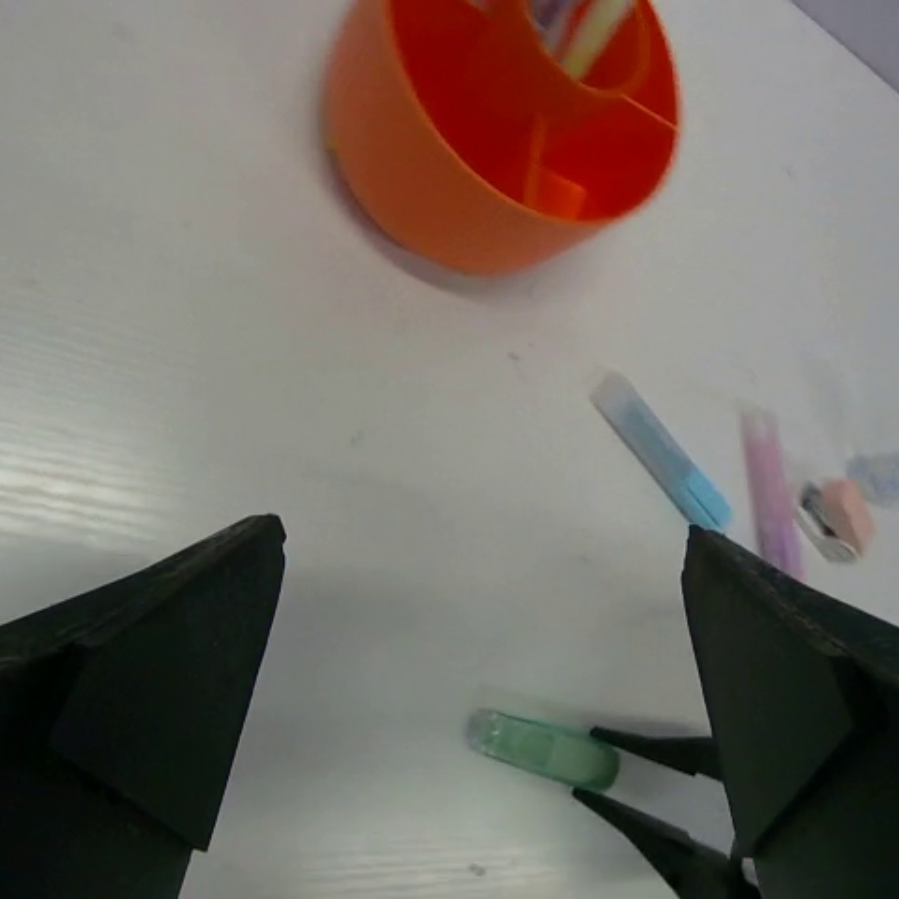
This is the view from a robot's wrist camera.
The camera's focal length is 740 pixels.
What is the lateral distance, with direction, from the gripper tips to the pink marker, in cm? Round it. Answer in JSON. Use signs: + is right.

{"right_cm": 18}

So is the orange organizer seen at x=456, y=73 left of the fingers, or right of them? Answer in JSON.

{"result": "left"}

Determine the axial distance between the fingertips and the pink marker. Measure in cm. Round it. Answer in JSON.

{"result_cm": 20}

